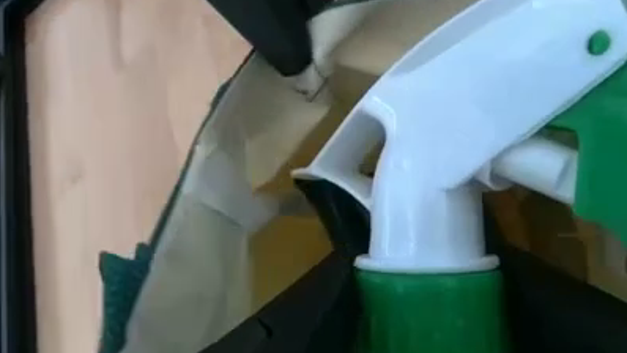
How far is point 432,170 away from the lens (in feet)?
0.288

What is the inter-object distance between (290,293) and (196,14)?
306 millimetres

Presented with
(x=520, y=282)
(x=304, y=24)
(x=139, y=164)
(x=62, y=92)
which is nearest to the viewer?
(x=520, y=282)

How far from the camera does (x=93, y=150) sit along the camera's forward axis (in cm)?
37.6

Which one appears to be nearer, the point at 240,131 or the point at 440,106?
the point at 440,106

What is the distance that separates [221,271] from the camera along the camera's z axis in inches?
4.68

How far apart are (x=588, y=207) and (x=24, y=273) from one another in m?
0.399

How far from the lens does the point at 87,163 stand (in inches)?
14.79

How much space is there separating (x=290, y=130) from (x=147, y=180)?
241mm

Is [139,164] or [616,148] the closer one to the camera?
[616,148]

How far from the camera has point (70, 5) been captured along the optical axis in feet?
1.454

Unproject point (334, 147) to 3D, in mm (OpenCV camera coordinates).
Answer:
(5, -6, 102)

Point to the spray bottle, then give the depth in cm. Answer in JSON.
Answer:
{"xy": [526, 95], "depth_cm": 8.1}

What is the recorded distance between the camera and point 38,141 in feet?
1.371

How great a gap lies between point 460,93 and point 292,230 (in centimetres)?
5.4

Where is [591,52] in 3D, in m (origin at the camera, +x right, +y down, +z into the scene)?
(0.044, -0.020, 0.077)

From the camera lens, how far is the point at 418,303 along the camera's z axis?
0.082 meters

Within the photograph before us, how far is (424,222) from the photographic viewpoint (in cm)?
8.7
